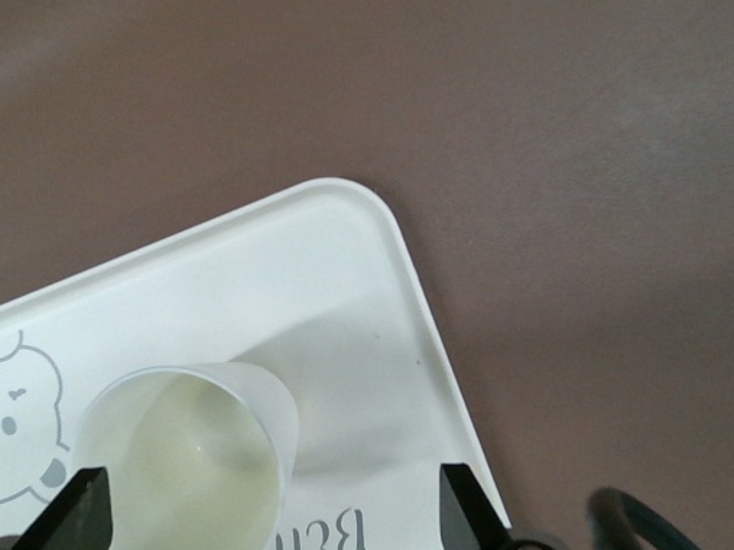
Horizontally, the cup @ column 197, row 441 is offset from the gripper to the left.
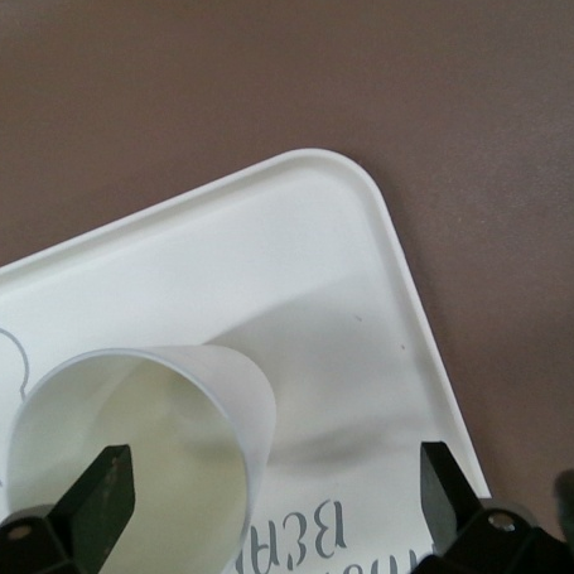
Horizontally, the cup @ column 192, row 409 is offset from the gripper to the left.
